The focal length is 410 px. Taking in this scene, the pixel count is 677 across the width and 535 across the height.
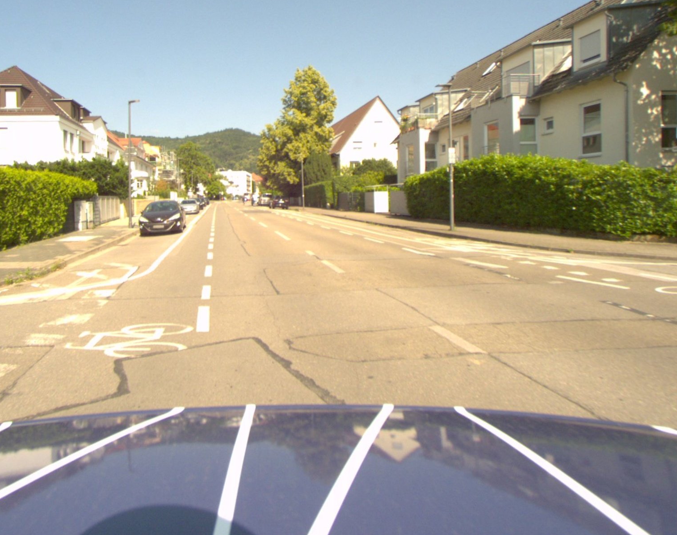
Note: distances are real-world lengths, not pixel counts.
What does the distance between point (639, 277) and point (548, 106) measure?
600 inches

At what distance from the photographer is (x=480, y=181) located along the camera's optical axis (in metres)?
18.2

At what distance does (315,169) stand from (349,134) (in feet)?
33.1

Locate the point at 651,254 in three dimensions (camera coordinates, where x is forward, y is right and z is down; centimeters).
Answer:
(1238, 763, -50)

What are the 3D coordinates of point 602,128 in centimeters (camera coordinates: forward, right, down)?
(1933, 1080, -604)

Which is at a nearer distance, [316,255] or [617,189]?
[316,255]

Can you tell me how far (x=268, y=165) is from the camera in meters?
54.7

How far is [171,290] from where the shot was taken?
22.4 ft

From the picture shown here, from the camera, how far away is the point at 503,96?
24.4 metres

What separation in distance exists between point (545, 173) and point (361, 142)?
147ft

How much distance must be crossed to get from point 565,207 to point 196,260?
11.9 meters

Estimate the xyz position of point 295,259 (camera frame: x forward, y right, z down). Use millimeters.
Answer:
(10602, -1208, -217)

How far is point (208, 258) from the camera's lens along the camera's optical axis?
10.2 metres

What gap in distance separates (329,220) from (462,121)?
10.6m

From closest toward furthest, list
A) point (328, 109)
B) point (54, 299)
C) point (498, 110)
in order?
point (54, 299)
point (498, 110)
point (328, 109)

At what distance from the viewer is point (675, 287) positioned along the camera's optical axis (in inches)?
345

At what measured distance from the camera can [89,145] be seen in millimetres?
35374

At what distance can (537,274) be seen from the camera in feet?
31.1

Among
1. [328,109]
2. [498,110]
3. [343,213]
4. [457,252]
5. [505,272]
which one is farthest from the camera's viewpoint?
[328,109]

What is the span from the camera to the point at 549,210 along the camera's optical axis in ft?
50.6

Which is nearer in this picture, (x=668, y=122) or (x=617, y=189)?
(x=617, y=189)

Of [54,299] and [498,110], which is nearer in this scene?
[54,299]

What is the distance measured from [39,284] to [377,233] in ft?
44.7
